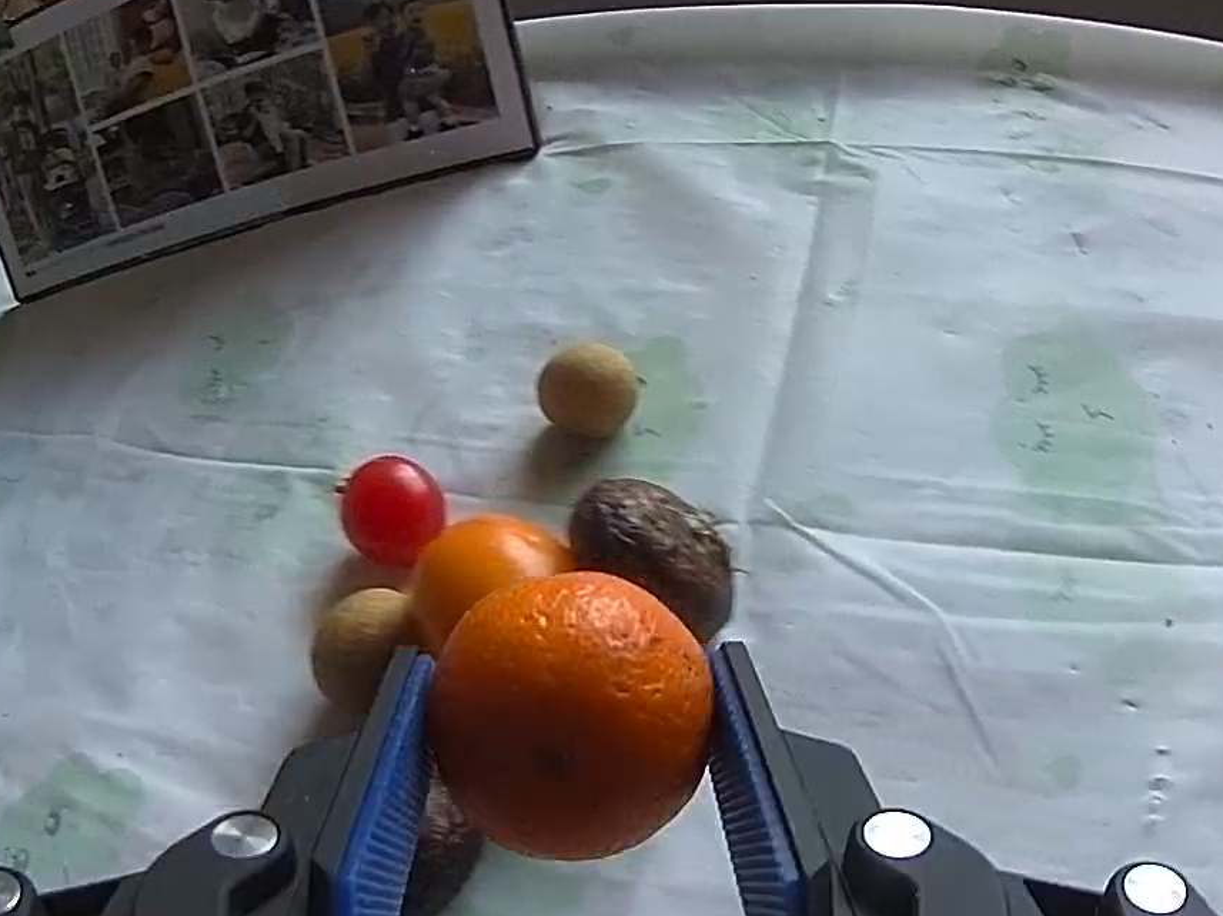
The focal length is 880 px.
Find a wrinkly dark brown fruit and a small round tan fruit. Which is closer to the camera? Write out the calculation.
Wrinkly dark brown fruit: at (637, 530), depth ~ 16.7 cm
Small round tan fruit: at (590, 388), depth ~ 22.7 cm
Depths: 16.7 < 22.7
Answer: wrinkly dark brown fruit
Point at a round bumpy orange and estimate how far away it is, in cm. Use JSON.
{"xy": [574, 691], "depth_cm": 10.0}
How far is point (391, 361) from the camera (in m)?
0.281
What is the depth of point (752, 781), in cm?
8.7
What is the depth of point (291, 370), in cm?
29.3
